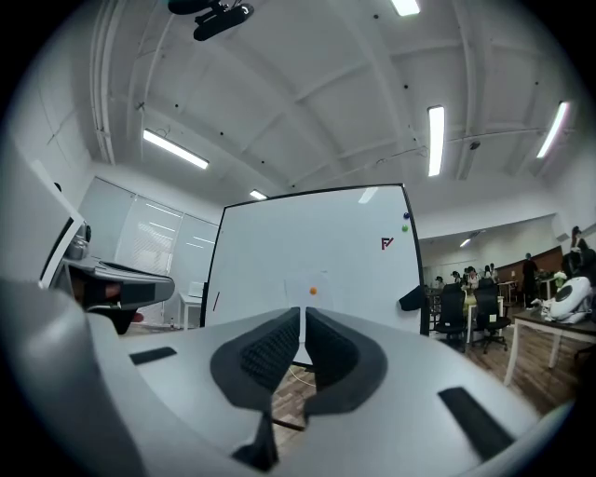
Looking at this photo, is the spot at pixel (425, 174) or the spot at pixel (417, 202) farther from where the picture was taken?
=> The spot at pixel (417, 202).
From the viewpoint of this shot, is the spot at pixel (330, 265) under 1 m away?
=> Yes.
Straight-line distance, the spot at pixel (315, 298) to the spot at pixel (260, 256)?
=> 0.38 m.
